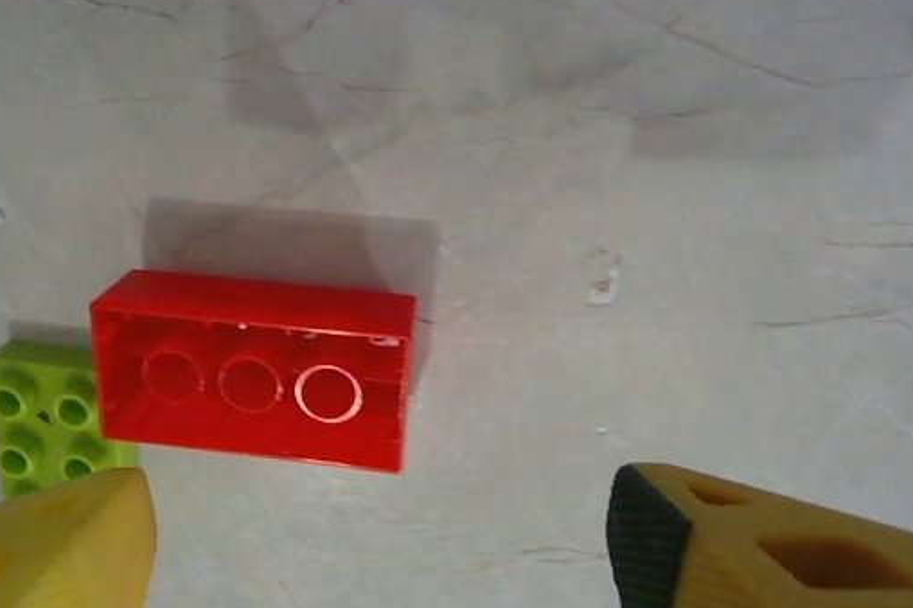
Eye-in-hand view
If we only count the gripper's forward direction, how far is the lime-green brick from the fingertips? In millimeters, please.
62
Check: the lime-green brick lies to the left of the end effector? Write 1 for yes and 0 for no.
1
